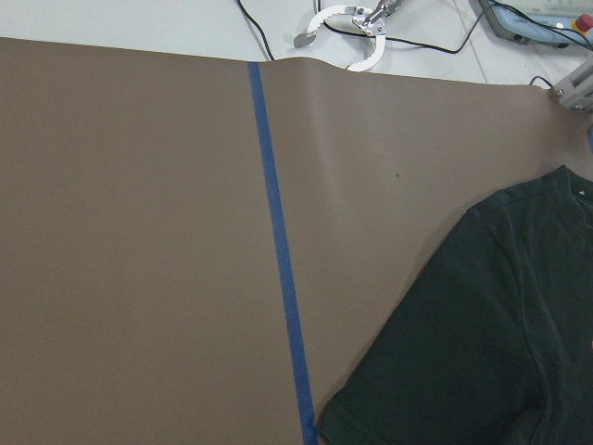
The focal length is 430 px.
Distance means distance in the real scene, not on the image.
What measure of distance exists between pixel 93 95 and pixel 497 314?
0.363 m

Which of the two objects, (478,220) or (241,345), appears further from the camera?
(478,220)

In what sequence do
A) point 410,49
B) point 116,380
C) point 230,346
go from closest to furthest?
point 116,380, point 230,346, point 410,49

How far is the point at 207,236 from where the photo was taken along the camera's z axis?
1.014ft

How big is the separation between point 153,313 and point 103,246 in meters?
0.056

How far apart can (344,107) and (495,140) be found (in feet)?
0.563

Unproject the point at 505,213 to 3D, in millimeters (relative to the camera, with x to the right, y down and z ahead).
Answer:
(193, -10, 400)

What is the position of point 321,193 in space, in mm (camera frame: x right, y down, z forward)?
(20, -26, 354)

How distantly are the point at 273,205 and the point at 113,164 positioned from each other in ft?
0.393

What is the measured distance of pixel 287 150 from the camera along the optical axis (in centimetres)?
36.0

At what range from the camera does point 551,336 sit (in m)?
0.367

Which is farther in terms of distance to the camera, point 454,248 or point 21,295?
point 454,248

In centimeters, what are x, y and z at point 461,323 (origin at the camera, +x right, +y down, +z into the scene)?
(13.1, 7.8, 34.4)

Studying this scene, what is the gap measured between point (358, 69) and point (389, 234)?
0.289 meters

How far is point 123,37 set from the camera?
0.480 meters

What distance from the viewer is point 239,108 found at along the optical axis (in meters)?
0.361

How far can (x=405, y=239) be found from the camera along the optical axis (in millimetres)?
364

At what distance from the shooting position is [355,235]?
1.147ft

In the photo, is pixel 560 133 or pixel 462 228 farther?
pixel 560 133

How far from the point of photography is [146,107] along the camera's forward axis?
334 millimetres

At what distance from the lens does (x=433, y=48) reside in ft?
2.124

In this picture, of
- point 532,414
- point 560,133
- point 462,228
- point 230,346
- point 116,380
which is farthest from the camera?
point 560,133

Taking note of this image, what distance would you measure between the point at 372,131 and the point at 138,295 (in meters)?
0.248
